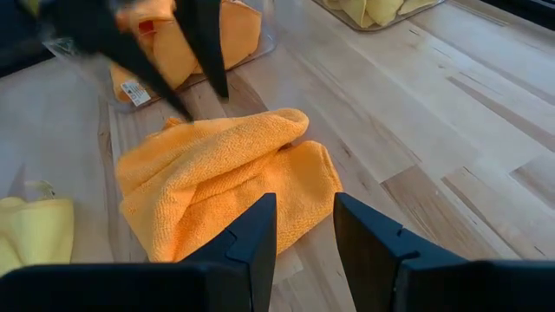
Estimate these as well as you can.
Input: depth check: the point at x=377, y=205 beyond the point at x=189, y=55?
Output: Nope.
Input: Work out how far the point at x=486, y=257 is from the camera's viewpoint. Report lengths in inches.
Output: 7.6 inches.
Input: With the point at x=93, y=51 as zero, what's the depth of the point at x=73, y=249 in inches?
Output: 3.9 inches.
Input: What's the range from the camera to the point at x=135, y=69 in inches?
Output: 6.6 inches.
